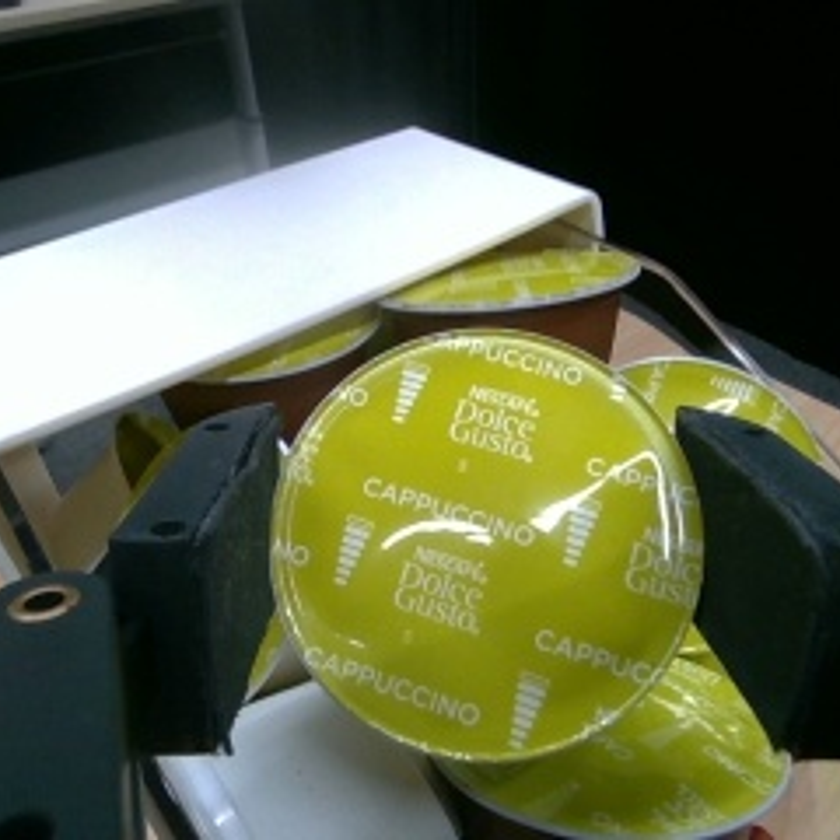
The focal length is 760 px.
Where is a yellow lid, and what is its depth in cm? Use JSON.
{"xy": [488, 526], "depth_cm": 8.7}
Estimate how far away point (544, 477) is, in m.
0.09
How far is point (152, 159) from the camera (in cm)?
164.7
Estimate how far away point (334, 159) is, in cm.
19.1
